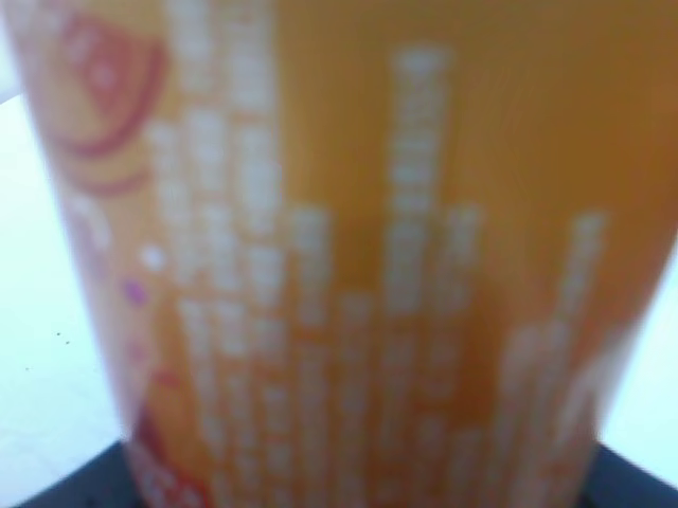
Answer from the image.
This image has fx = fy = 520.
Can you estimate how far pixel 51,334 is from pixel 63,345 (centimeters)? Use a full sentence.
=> In the real scene, pixel 63,345 and pixel 51,334 are separated by 1.1 centimeters, point to point.
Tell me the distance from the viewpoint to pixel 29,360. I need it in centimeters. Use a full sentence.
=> Along the camera's viewing axis, pixel 29,360 is 23.2 centimeters out.
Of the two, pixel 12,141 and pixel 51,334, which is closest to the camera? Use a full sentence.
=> Between pixel 12,141 and pixel 51,334, the lens is nearest to pixel 51,334.
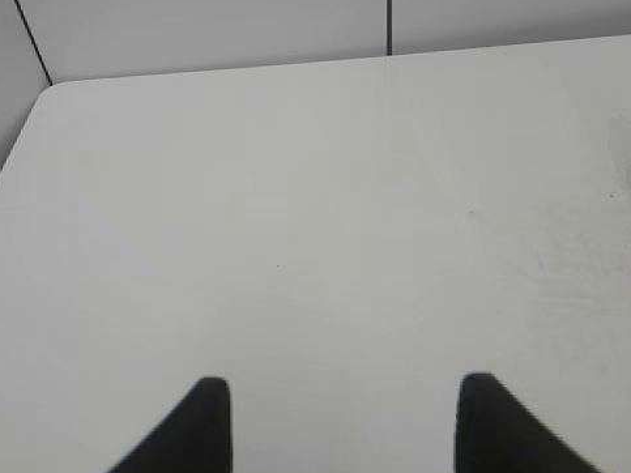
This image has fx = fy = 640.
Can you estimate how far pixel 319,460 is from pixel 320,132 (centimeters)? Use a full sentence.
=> In the real scene, pixel 320,132 and pixel 319,460 are separated by 33.0 centimeters, point to point.
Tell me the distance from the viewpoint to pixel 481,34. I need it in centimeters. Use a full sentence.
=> Along the camera's viewing axis, pixel 481,34 is 72.2 centimeters out.
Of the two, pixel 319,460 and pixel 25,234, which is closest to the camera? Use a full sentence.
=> Between pixel 319,460 and pixel 25,234, the lens is nearest to pixel 319,460.
